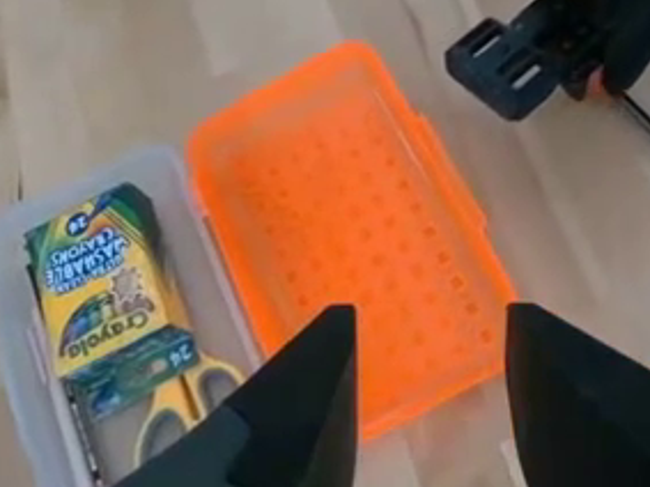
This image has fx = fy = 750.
Which direction, right or left as seen in the image, should the scissors be nudged to get it closer to the orange lid? right
If you rotated this photo by 180 degrees, would the scissors be the higher of the two, compared with the orange lid? yes
If a visual-servo error is the scissors's pixel position minus the orange lid's, does the x part of that error point left or right? left
Measuring distance in pixels from the image's bottom edge, which of the orange lid or the scissors is farther? the orange lid
Imagine wiping the image blank with a sideways stroke beginning at the left border. Does the yellow-green crayon box at (115,320) vanish ahead of the centre point? yes
If a camera's view just spans the yellow-green crayon box at (115,320), would the orange lid at that same distance fit inside it too? no
